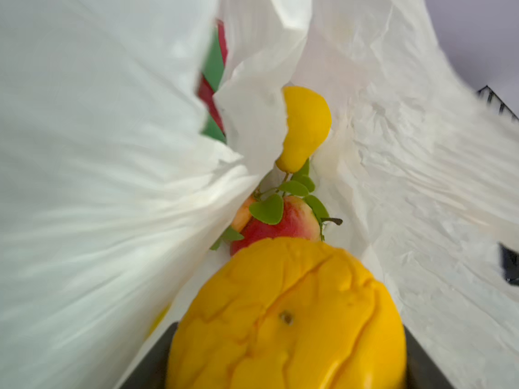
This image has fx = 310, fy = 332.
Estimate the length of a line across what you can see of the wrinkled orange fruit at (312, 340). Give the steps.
True span ≈ 5.6 cm
Edge pixels: (173, 340), (405, 340)
Span in pixels = 405 − 173 = 232 px
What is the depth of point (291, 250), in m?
0.082
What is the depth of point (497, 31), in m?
0.495
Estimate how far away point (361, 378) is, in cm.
6.4
